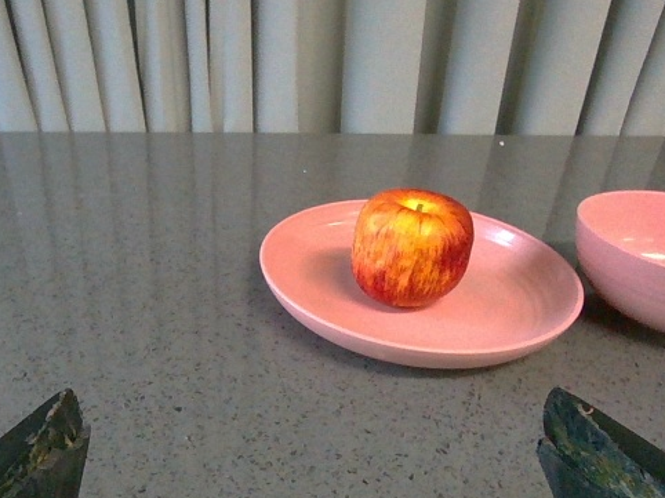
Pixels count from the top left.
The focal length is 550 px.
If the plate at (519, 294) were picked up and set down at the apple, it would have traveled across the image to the left.
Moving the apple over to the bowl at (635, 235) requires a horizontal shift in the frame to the right.
